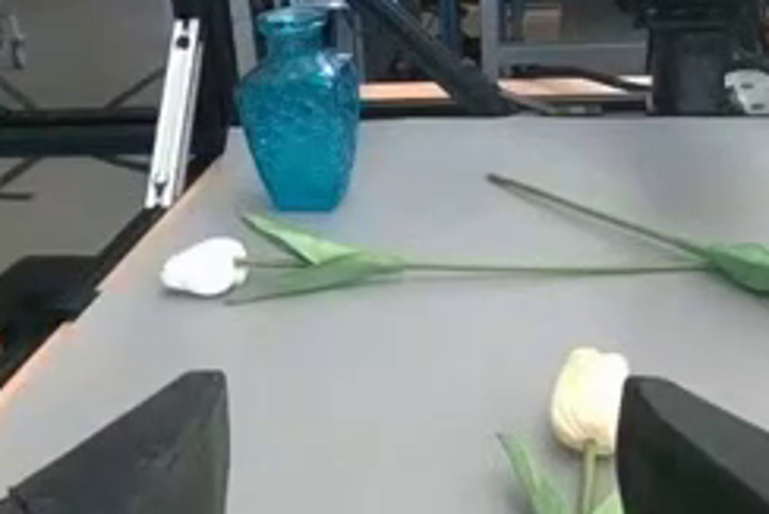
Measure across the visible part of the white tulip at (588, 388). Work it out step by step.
Real span ≈ 4.1 cm
Opposite edges: (576, 448), (596, 352)
Span in the image = √((596 - 576)² + (448 - 352)²) = 98 px
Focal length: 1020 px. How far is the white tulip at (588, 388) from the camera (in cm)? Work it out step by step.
Depth = focal length · real span / span in the image = 1020 · 4.1 / 98 = 42.7 cm
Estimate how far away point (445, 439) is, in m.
0.425
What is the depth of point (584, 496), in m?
0.380
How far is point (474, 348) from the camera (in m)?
0.491
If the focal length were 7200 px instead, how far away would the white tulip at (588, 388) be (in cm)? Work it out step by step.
Depth = focal length · real span / span in the image = 7200 · 4.1 / 98 = 301.2 cm
